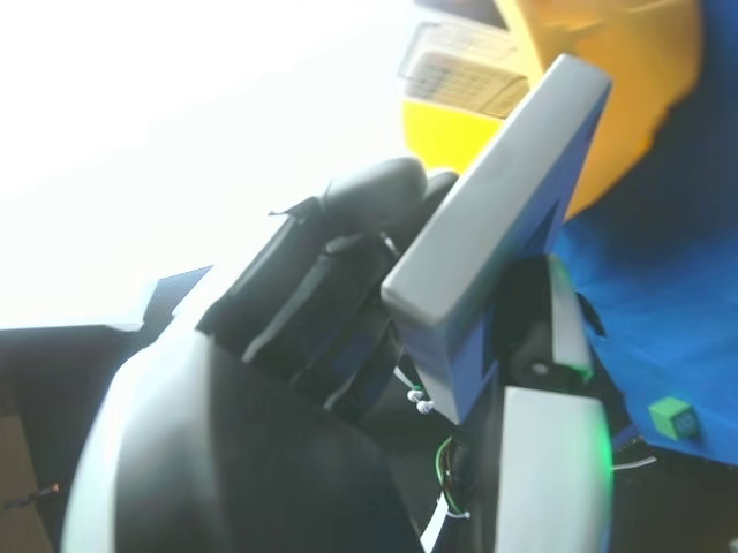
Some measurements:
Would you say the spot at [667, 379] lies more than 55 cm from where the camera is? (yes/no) No.
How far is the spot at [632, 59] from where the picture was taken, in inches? I'd estimate 7.8 in.
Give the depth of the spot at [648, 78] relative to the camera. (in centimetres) Maybe 20.7 cm.
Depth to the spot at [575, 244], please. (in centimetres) The camera is 38.9 cm from the spot at [575, 244].
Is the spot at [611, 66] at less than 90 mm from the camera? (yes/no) No.
